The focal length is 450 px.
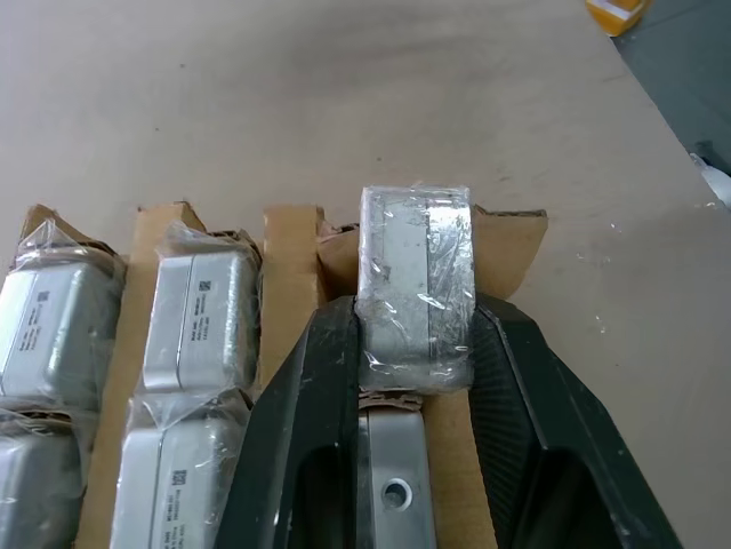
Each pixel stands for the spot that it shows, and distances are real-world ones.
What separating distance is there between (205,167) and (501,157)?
0.126 m

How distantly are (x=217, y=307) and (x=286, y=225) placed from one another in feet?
0.112

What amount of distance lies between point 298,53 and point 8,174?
145 mm

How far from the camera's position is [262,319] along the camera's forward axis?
0.125 metres

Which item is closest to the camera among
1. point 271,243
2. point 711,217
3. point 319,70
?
point 271,243

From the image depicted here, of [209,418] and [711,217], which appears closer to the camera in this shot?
[209,418]

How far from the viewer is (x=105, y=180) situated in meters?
0.191

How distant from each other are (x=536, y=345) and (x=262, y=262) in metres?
0.087

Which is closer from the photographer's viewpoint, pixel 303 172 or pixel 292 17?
pixel 303 172

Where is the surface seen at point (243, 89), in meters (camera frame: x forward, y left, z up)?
(0.213, 0.059, 0.090)

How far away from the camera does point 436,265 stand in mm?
90

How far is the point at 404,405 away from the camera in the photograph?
0.330 ft

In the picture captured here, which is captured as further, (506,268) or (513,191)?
(513,191)

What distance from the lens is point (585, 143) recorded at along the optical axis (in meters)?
0.191

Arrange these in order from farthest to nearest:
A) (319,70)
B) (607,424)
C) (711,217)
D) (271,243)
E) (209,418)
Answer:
(319,70) → (711,217) → (271,243) → (209,418) → (607,424)

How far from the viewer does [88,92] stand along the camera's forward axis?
0.222 metres

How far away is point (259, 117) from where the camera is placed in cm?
20.3

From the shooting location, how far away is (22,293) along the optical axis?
123mm

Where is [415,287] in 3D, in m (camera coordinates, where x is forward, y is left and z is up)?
(0.088, -0.009, -0.002)

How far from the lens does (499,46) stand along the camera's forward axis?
22.0cm

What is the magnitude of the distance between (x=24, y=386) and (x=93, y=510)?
35 mm

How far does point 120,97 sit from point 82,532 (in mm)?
195

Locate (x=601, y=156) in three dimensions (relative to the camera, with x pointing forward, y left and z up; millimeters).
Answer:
(188, -99, 51)
